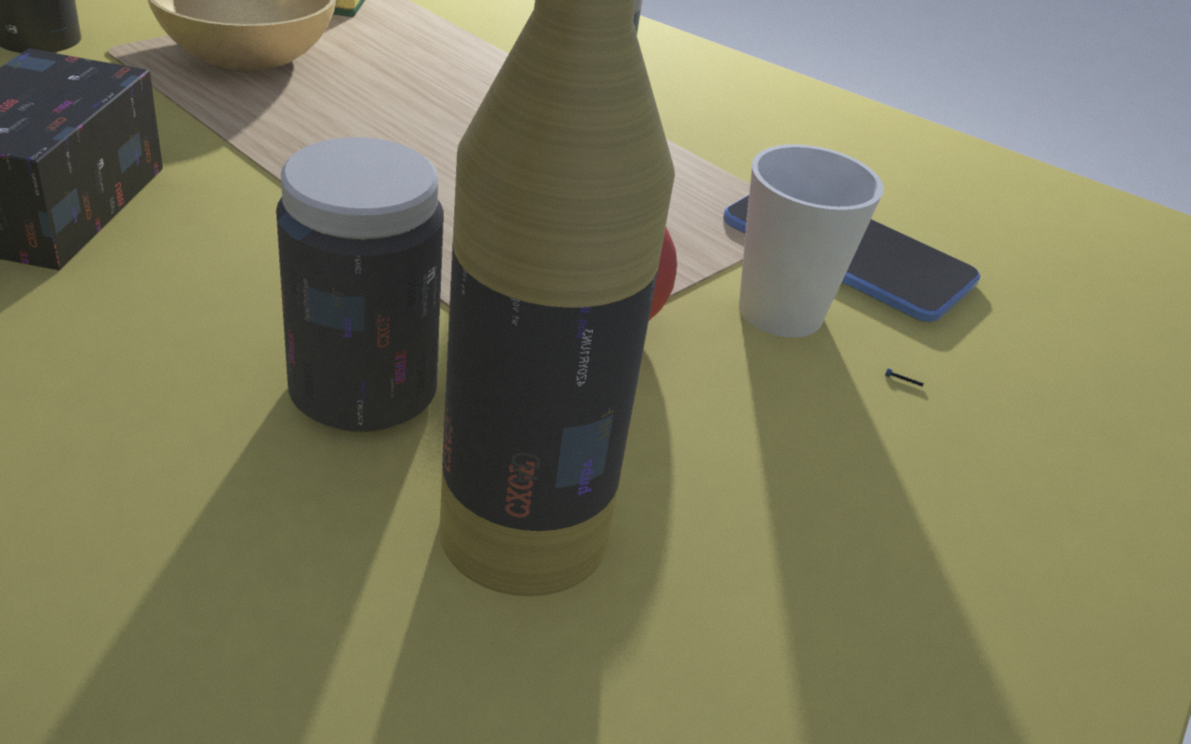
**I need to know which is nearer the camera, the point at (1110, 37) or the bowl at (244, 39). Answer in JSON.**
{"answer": "bowl at (244, 39)"}

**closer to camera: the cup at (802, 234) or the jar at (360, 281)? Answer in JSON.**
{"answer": "jar"}

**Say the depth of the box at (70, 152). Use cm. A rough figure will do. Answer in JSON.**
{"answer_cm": 60}

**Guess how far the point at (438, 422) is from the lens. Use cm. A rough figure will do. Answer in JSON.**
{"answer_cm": 55}

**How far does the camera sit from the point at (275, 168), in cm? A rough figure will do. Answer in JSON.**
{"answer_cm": 72}

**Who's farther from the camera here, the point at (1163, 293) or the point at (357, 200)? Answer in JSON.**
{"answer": "point at (1163, 293)"}

